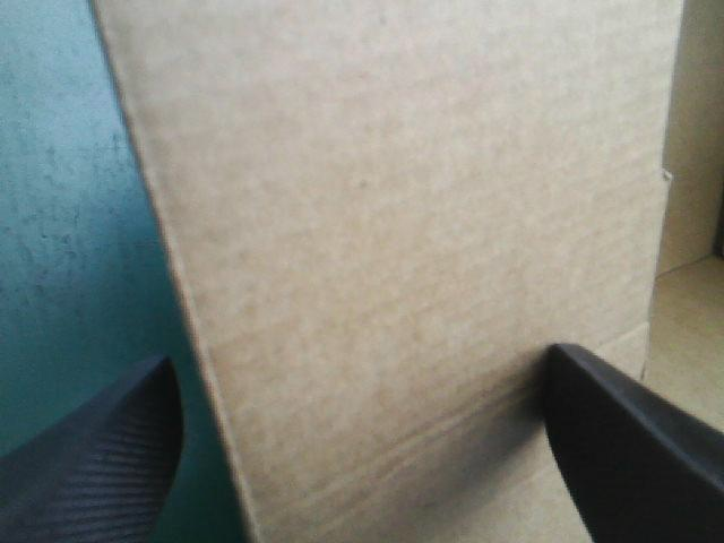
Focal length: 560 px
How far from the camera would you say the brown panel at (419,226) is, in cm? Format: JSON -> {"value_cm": 9.2}
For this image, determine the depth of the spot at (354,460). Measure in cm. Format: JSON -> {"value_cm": 9.8}
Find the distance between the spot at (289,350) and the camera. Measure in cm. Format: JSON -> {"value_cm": 8.6}
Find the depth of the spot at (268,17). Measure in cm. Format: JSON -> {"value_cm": 7.2}
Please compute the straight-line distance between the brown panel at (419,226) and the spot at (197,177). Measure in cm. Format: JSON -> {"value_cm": 3.7}
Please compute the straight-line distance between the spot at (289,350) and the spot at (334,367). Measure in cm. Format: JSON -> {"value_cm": 0.9}
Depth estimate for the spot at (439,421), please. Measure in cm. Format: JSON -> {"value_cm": 10.7}
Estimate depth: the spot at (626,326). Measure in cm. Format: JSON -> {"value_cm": 13.0}
